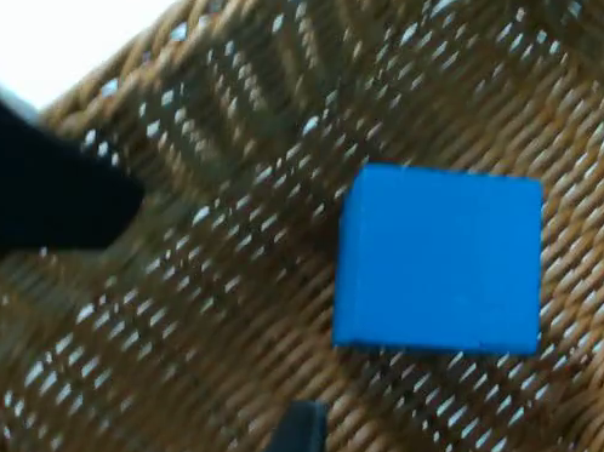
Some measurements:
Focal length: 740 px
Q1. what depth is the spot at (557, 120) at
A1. About 10.7 in.

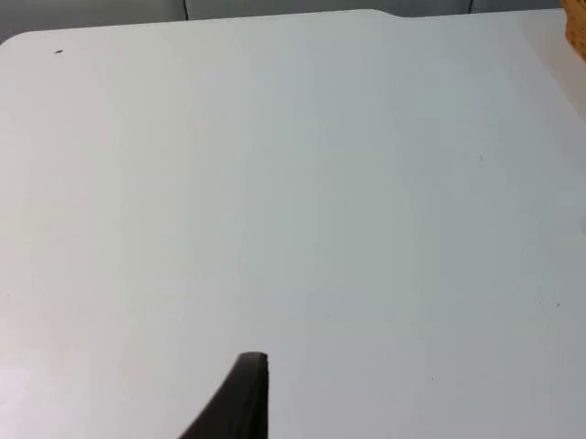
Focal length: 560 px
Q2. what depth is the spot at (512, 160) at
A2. About 22.4 in.

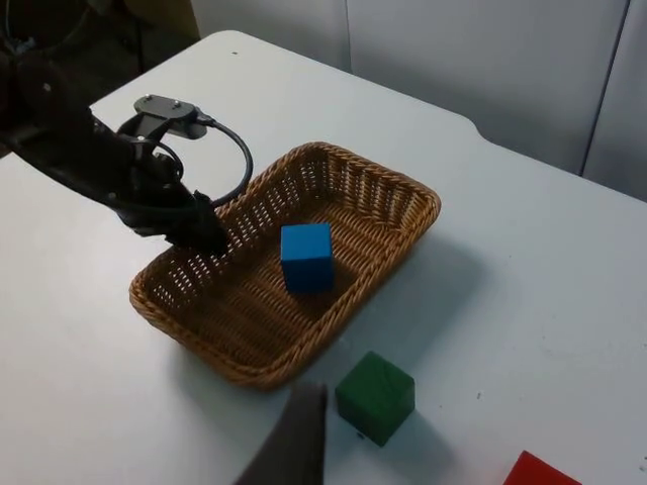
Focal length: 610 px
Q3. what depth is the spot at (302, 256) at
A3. About 23.9 in.

